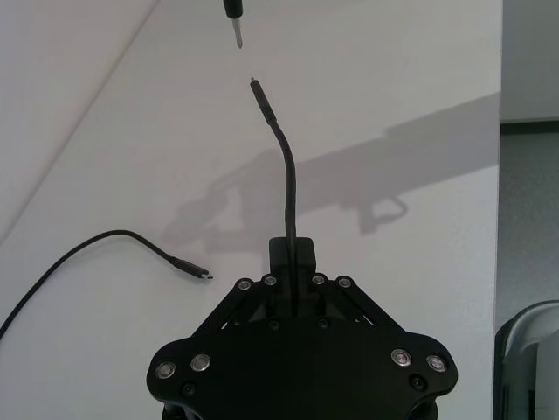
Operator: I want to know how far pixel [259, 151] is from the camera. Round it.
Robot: 34 cm
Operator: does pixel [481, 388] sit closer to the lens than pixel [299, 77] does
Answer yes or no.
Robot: yes
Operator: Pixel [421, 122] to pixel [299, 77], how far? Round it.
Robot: 15 cm
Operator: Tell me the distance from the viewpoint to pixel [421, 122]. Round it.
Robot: 32 cm
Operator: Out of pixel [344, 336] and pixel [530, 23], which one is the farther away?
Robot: pixel [530, 23]
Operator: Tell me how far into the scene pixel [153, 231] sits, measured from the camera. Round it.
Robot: 31 cm
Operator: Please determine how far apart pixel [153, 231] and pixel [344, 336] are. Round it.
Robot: 24 cm
